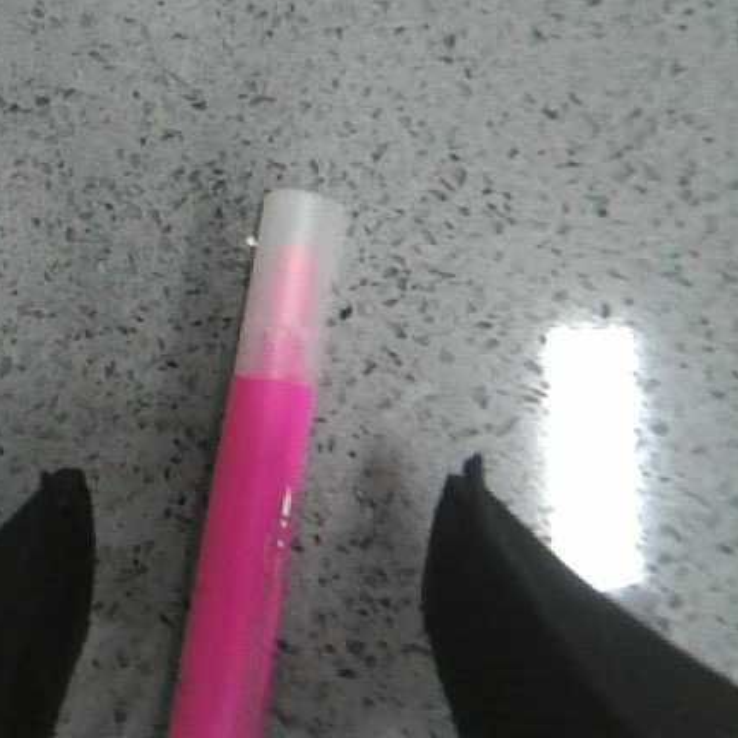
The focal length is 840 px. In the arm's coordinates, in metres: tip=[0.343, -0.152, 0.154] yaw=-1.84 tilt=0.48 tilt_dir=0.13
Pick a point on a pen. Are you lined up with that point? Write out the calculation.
Pen: pixel (267, 430)
Spot straight below the gripper: (292, 498)
Gap right in the picture ≈ -0.004 m
Gap up in the picture ≈ 0.012 m
Picture right, in the arm's axes = (cos(yaw), sin(yaw)) = (cos(-1.84), sin(-1.84)) = (-0.266, -0.964)
Picture up, in the arm's axes = (-sin(yaw), cos(yaw)) = (0.964, -0.266)
Move = gap right × picture right + gap up × picture up = -0.004 × (-0.266, -0.964) + 0.012 × (0.964, -0.266) = (0.013, 0.001) m
Target = tip + move = (0.343, -0.152) + (0.013, 0.001) = (0.356, -0.151) m
Distance to move = √(0.013² + 0.001²) = 0.013 m
Lined up (within 0.02 m)? 0.013 < 0.02, so yes
